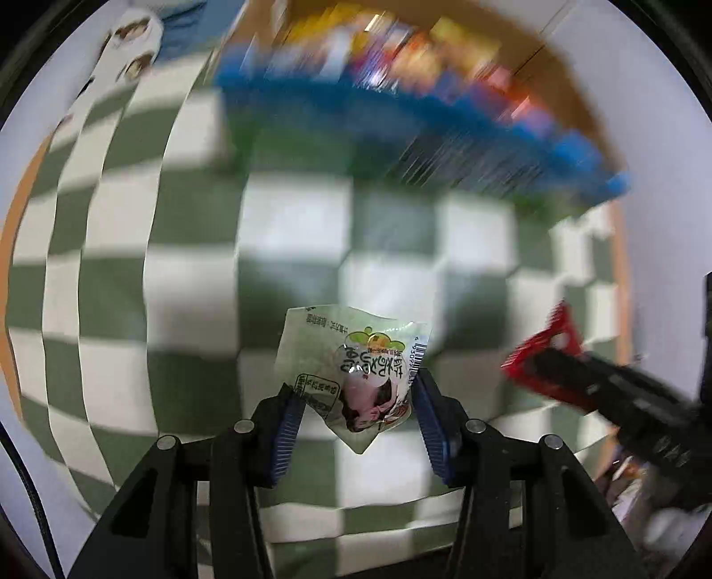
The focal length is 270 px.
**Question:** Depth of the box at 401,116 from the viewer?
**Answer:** 12.0 cm

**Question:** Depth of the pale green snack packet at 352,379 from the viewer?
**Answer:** 9.8 cm

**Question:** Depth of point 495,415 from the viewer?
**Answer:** 22.1 cm

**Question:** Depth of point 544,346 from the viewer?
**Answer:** 13.2 cm

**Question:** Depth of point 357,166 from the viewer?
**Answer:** 17.9 cm

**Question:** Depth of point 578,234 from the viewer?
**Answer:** 24.7 cm

